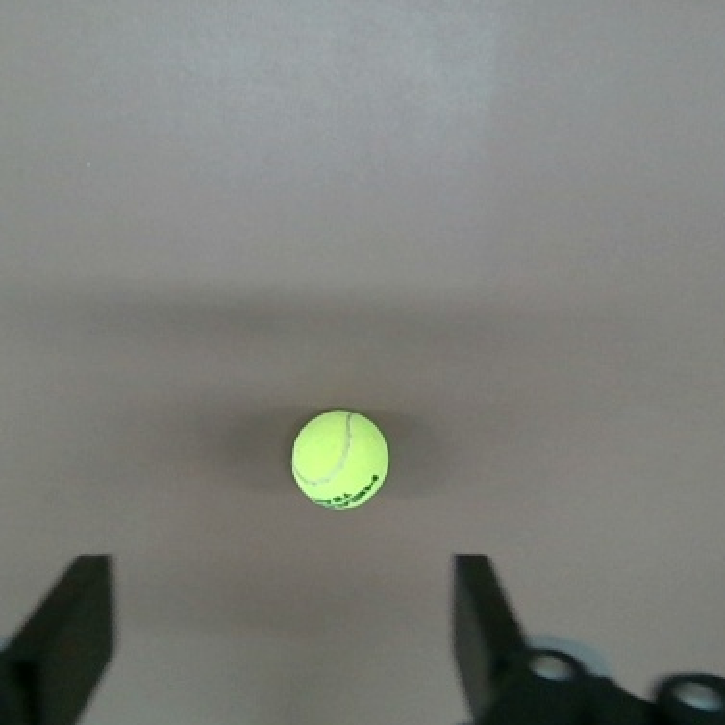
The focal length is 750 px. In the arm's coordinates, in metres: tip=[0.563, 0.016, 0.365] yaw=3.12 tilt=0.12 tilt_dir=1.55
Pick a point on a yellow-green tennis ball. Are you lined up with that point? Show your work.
Yellow-green tennis ball: pixel (337, 447)
Spot straight below the gripper: (314, 277)
Offset right in the image ≈ 0.014 m
Offset up in the image ≈ -0.114 m
Image right, in the arm's axes = (cos(yaw), sin(yaw)) = (cos(3.12), sin(3.12)) = (-1.000, 0.022)
Image up, in the arm's axes = (-sin(yaw), cos(yaw)) = (-0.022, -1.000)
Move = offset right × image right + offset up × image up = 0.014 × (-1.000, 0.022) + (-0.114) × (-0.022, -1.000) = (-0.011, 0.114) m
New position = tip + move = (0.563, 0.016) + (-0.011, 0.114) = (0.552, 0.130) m
Length of the move = √((-0.011)² + 0.114²) = 0.115 m
Lined up (within 0.02 m)? 0.115 ≥ 0.02, so no
